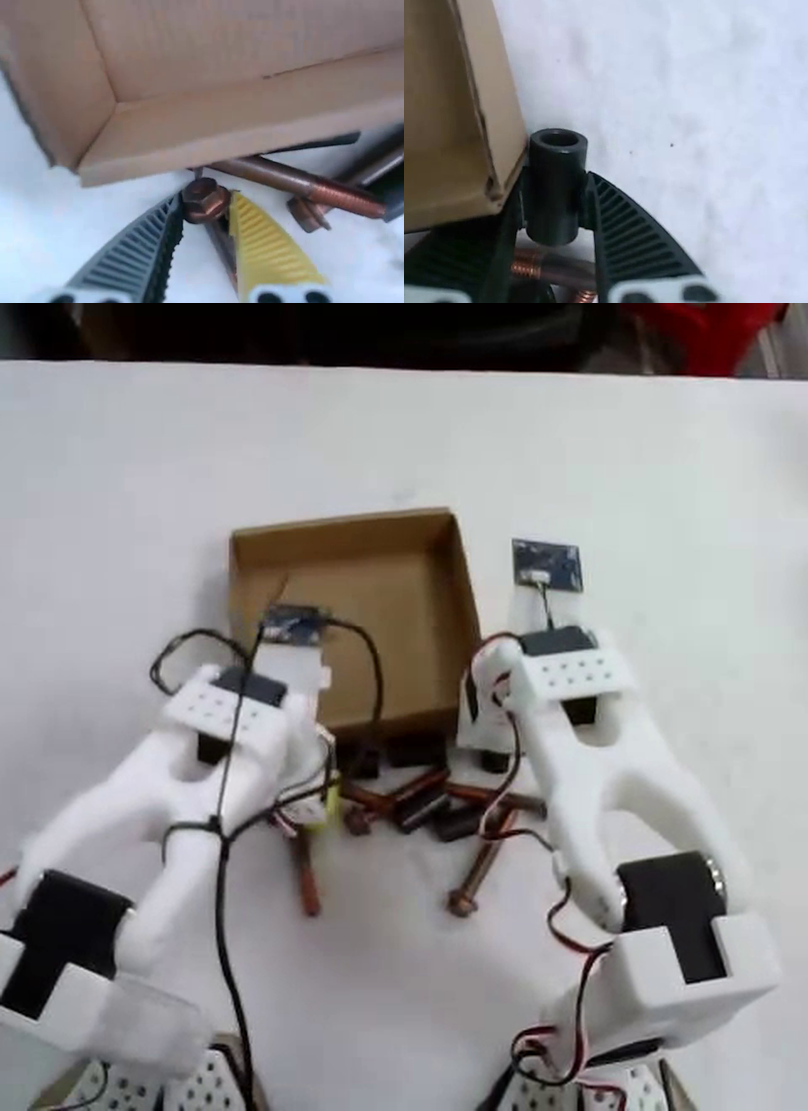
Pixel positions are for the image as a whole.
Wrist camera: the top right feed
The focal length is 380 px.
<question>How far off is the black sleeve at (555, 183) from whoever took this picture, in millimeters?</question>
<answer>114 millimeters</answer>
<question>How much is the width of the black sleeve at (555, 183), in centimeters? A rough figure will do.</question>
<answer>2 centimeters</answer>
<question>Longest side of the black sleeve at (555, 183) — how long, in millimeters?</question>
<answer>38 millimeters</answer>
